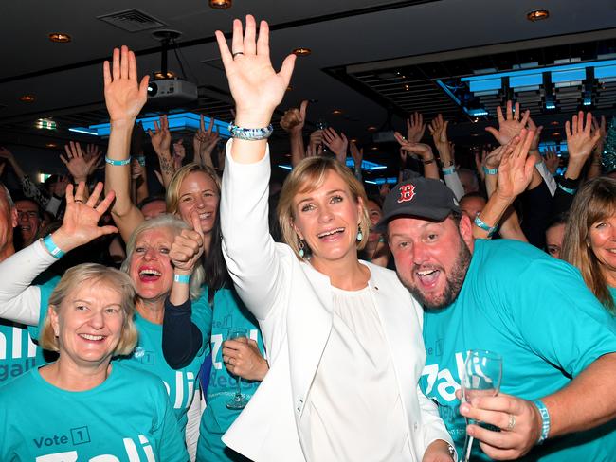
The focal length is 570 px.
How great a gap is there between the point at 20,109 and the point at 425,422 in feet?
33.3

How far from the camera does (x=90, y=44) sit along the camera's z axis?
22.1ft

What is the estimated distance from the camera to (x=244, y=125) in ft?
5.14

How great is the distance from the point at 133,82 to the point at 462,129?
9696mm

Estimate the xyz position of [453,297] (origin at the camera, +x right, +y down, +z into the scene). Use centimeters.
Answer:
(49, 22, 190)

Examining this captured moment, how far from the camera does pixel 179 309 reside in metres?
2.13

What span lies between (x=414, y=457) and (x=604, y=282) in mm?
1158

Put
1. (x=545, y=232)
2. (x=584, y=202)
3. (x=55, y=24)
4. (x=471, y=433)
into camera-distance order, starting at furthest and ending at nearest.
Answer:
1. (x=55, y=24)
2. (x=545, y=232)
3. (x=584, y=202)
4. (x=471, y=433)

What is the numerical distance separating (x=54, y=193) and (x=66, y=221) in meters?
4.13

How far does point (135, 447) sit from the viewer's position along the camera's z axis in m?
1.94

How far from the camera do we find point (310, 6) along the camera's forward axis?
5.66 m

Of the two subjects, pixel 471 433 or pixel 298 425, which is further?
pixel 298 425

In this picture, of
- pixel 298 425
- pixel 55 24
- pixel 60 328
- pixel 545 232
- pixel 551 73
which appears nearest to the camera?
pixel 298 425

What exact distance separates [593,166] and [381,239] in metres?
2.60

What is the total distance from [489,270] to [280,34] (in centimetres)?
523

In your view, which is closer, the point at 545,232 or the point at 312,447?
the point at 312,447

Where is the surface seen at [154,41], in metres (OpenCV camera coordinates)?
(-1.79, -2.21, 6.62)

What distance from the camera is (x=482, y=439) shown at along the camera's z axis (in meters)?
1.24

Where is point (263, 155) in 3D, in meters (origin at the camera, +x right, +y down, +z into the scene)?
(-0.12, -0.21, 1.59)

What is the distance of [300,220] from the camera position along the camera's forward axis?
79.4 inches

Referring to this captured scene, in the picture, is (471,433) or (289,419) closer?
(471,433)

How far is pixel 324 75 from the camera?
8070mm

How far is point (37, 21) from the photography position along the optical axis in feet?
19.4
